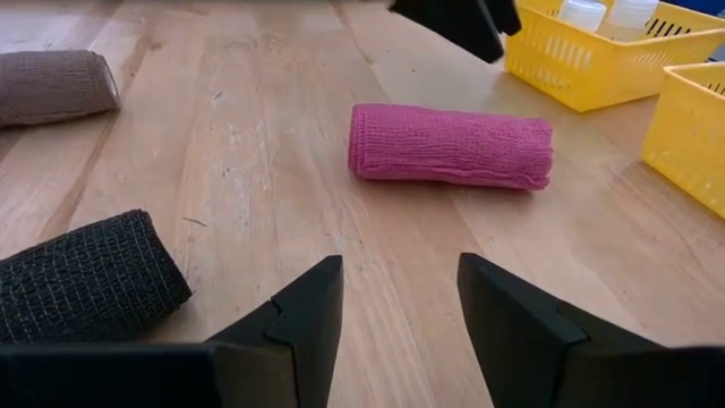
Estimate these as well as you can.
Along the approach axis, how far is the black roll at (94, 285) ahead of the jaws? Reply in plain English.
That'd be 0.5 cm.
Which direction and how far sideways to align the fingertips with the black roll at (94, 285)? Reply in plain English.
For the black roll at (94, 285): 9.8 cm left.
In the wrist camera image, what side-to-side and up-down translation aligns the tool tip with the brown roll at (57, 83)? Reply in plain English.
Move the gripper 19.1 cm left and 4.7 cm up.
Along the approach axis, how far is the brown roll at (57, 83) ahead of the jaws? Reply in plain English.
Approx. 13.0 cm.
